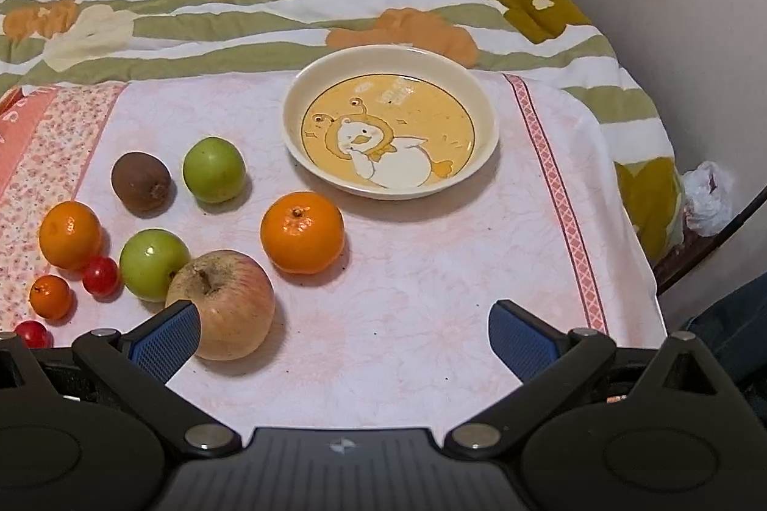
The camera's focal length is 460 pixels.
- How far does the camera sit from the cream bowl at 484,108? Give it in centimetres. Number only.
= 40.7
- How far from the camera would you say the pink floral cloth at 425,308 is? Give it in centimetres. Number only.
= 31.7
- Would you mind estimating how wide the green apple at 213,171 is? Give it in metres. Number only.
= 0.053
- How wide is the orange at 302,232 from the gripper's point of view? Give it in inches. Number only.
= 2.4
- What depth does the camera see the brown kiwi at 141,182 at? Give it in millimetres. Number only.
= 357
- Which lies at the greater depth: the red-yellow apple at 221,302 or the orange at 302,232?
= orange
